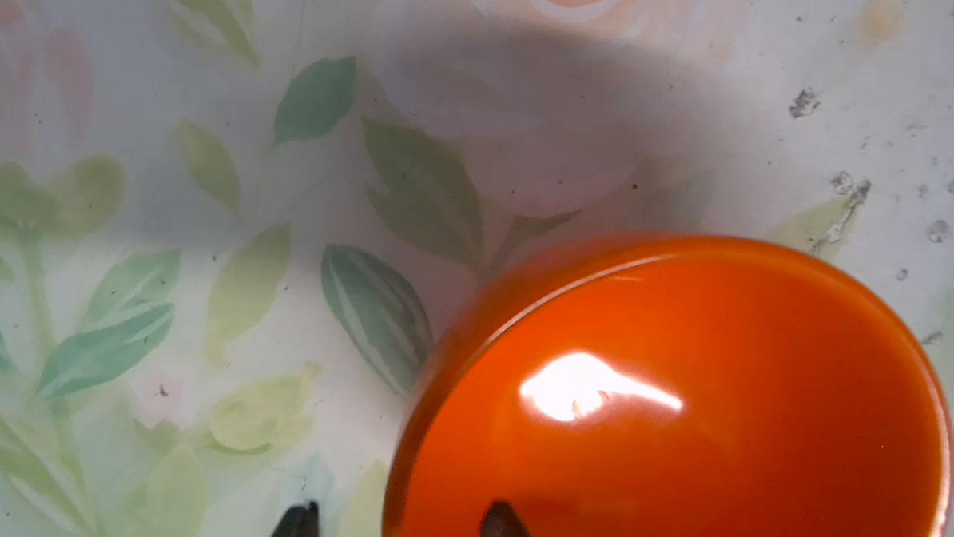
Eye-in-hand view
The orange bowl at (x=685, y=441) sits 8.2 cm from the gripper's fingertips.
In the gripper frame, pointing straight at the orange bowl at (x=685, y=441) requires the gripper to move down.
